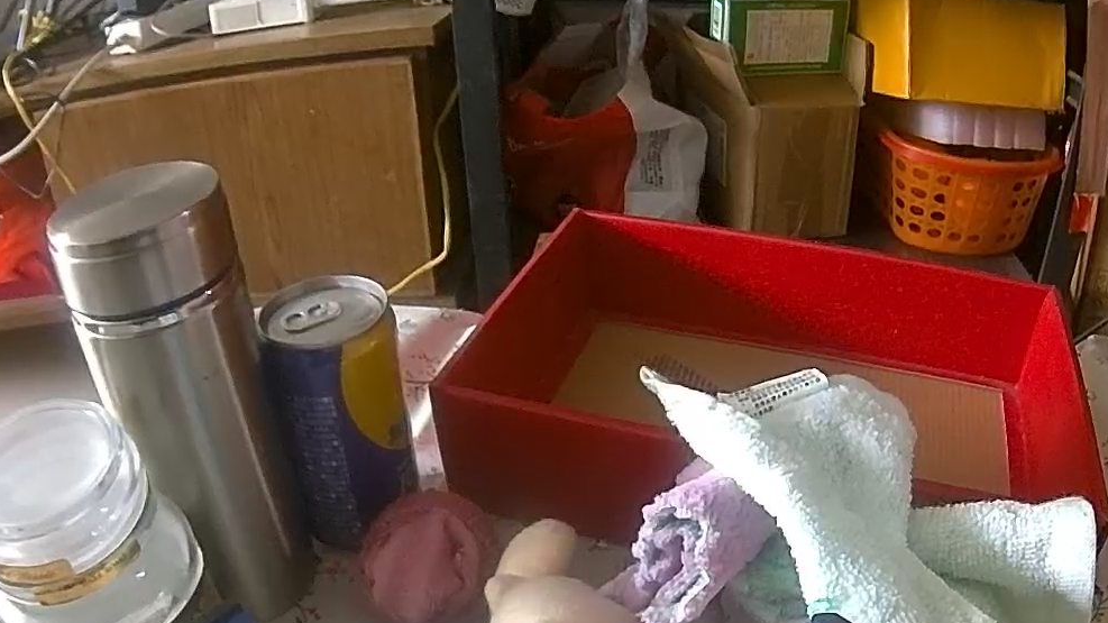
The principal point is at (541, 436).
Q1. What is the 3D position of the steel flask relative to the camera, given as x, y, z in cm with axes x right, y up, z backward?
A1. (-11.9, 1.6, -26.3)

